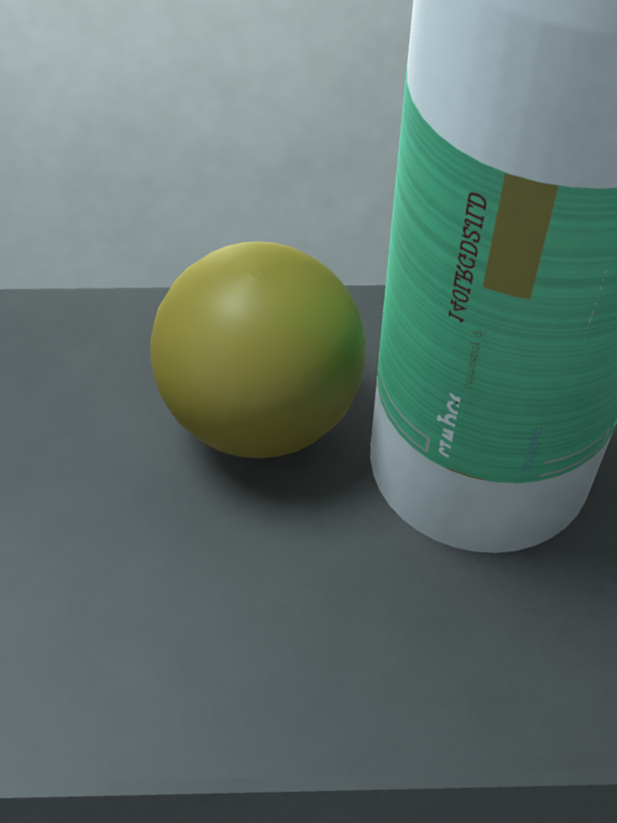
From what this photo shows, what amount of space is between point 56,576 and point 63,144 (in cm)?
74.0

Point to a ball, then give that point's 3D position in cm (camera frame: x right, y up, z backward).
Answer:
(258,350), at (-1.5, 1.8, -30.9)

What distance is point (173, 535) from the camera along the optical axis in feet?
1.12

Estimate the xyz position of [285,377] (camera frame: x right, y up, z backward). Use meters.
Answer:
(-0.007, 0.010, -0.312)

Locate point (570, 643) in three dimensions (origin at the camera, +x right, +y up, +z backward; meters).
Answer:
(0.080, -0.071, -0.320)

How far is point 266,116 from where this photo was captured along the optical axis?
1.00m

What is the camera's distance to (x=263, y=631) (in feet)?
1.05

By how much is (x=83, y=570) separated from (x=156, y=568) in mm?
23

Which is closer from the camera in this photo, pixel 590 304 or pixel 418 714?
pixel 590 304

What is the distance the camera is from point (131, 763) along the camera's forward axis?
11.64 inches

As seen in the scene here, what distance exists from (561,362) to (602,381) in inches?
0.75

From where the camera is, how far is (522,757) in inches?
11.72

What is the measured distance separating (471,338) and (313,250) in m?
0.90

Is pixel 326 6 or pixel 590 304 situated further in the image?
pixel 326 6

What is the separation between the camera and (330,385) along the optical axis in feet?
1.05

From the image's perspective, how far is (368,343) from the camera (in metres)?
0.39

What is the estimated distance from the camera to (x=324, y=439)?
366mm

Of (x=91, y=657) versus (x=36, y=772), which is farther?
(x=91, y=657)
